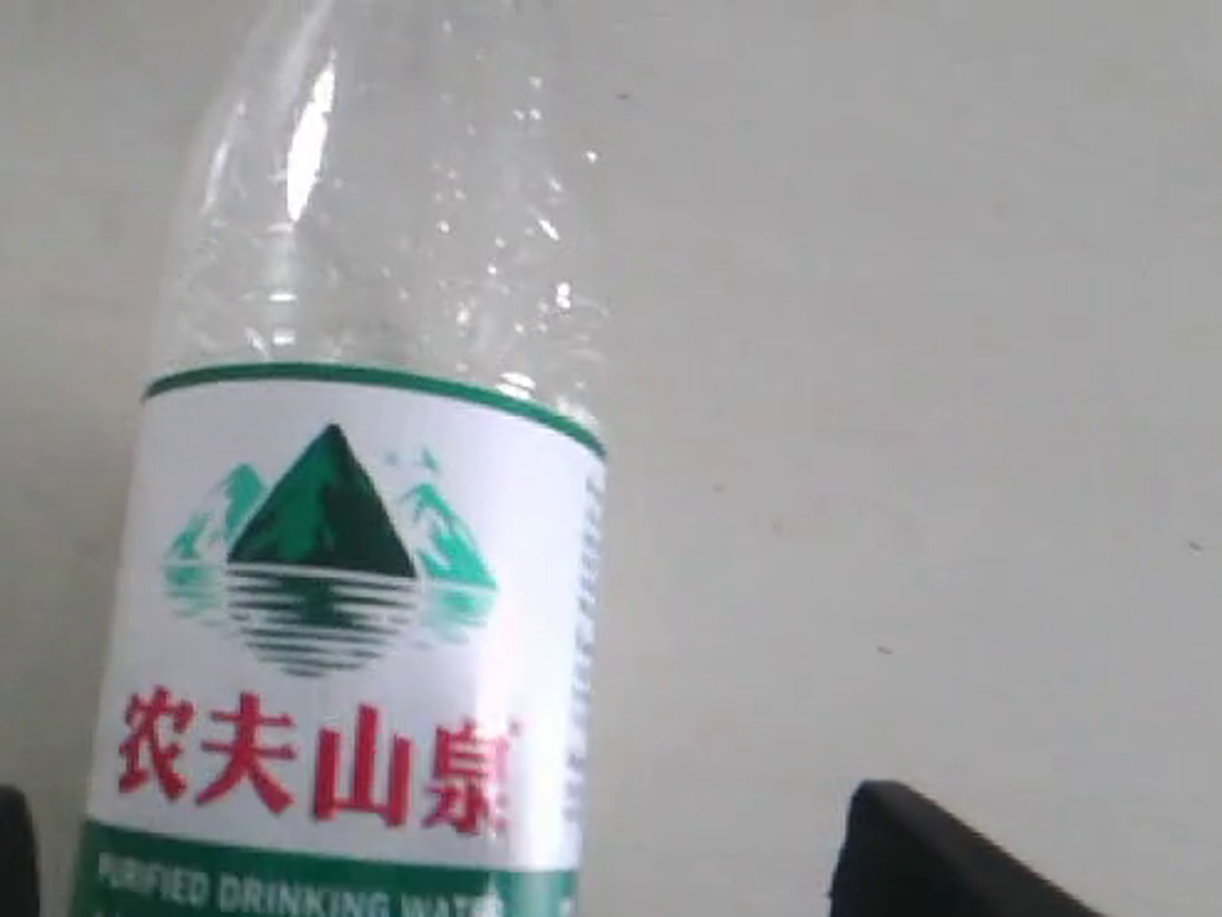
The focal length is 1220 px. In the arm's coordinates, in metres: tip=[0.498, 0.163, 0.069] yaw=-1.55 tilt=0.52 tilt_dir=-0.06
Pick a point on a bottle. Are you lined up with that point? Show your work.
Bottle: pixel (335, 794)
Where the gripper would land: (441, 860)
Error right in the image: about -0.011 m
Error up in the image: about 0.006 m
Image right, in the arm's axes = (cos(yaw), sin(yaw)) = (cos(-1.55), sin(-1.55)) = (0.021, -1.000)
Image up, in the arm's axes = (-sin(yaw), cos(yaw)) = (1.000, 0.021)
Move = error right * image right + error up * image up = -0.011 * (0.021, -1.000) + 0.006 * (1.000, 0.021) = (0.006, 0.011) m
Goal = tip + move = (0.498, 0.163) + (0.006, 0.011) = (0.504, 0.174) m
Length of the move = sqrt(0.006^2 + 0.011^2) = 0.013 m
Lined up (within 0.02 m)? 0.013 < 0.02, so yes
